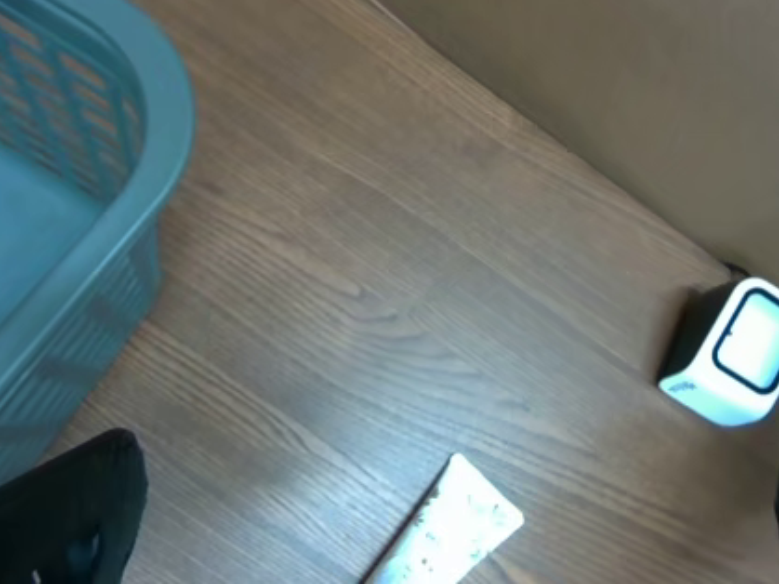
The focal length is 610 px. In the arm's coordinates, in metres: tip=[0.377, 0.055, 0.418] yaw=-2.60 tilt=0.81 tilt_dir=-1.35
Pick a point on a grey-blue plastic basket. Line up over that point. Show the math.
Grey-blue plastic basket: at (25, 92)
Where the gripper would land: (280, 444)
Offset right in the picture: about -0.171 m
Offset up in the picture: about 0.194 m
Picture right, in the arm's axes = (cos(yaw), sin(yaw)) = (cos(-2.60), sin(-2.60)) = (-0.857, -0.516)
Picture up, in the arm's axes = (-sin(yaw), cos(yaw)) = (0.516, -0.857)
Move = offset right * picture right + offset up * picture up = -0.171 * (-0.857, -0.516) + 0.194 * (0.516, -0.857) = (0.247, -0.078) m
Goal = tip + move = (0.377, 0.055) + (0.247, -0.078) = (0.624, -0.023) m
Distance to move = sqrt(0.247^2 + (-0.078)^2) = 0.259 m
Already lined up (within 0.02 m)? 0.259 >= 0.02, so no
